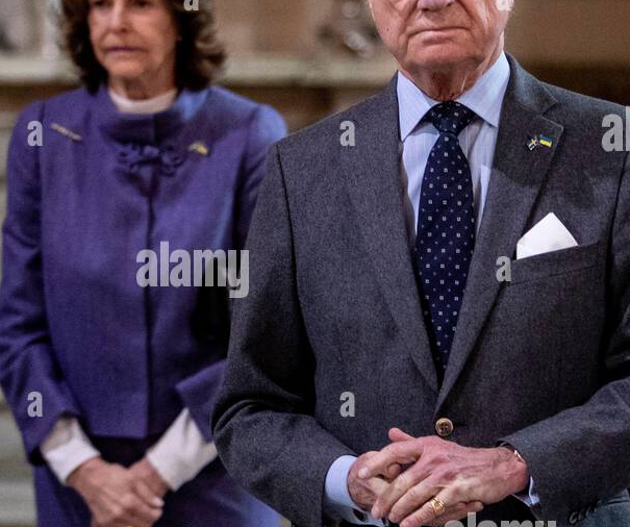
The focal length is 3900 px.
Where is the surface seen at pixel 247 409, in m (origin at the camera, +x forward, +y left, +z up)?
(5.15, 0.09, -0.19)

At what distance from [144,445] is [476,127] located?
2.19 metres

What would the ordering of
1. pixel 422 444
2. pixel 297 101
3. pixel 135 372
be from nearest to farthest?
1. pixel 422 444
2. pixel 135 372
3. pixel 297 101

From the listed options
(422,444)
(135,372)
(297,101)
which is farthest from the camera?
(297,101)

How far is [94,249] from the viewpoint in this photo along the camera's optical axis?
721cm

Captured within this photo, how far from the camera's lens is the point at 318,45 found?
48.5ft

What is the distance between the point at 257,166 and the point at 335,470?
7.95 feet

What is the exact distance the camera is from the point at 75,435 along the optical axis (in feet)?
23.4

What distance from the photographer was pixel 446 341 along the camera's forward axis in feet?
16.3

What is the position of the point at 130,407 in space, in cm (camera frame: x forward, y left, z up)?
(712, 34, -26)

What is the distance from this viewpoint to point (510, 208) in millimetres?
4918

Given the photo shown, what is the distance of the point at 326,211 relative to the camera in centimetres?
508

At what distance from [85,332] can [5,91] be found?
645 centimetres

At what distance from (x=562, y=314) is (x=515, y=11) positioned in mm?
9771

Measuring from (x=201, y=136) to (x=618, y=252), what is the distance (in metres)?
2.48

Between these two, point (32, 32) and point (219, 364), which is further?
point (32, 32)

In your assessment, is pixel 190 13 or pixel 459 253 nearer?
pixel 459 253

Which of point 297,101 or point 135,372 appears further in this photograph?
point 297,101

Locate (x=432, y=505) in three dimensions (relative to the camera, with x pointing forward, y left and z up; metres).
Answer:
(4.65, -0.14, -0.29)

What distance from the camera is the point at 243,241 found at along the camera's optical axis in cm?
722

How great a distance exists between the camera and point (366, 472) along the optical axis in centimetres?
473

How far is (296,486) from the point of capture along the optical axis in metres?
4.92

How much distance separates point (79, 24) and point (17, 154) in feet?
1.01
